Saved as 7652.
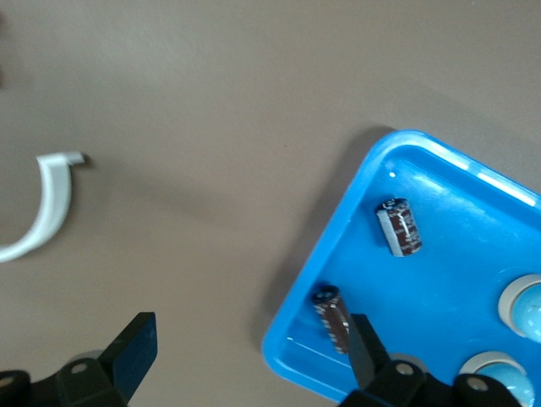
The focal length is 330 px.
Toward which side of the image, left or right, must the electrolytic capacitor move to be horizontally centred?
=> left
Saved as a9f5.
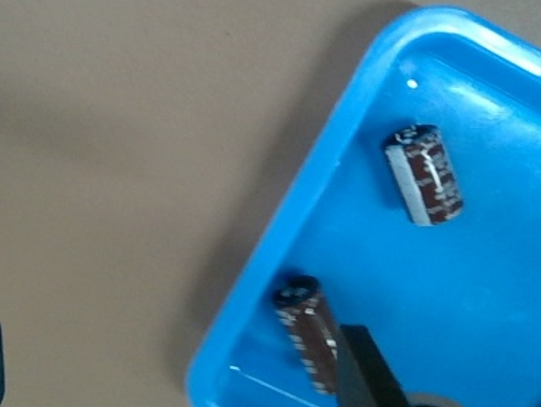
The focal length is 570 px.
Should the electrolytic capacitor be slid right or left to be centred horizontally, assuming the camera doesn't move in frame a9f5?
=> left
